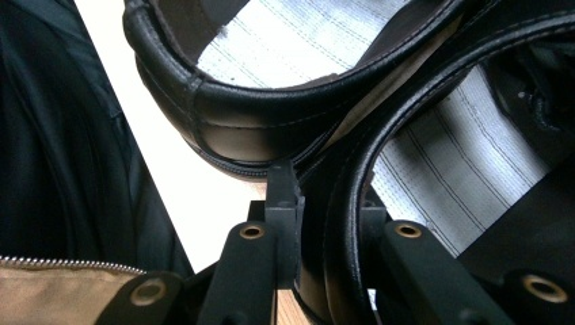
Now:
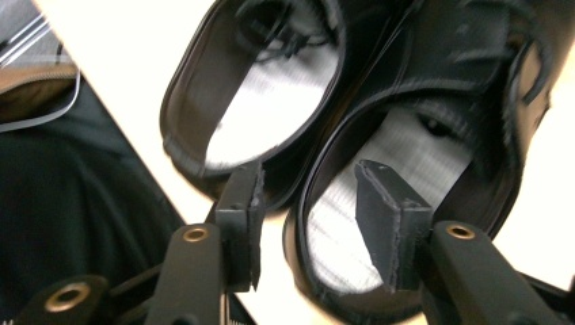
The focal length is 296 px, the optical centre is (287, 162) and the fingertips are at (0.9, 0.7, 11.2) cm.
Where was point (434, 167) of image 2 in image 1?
[492, 170]
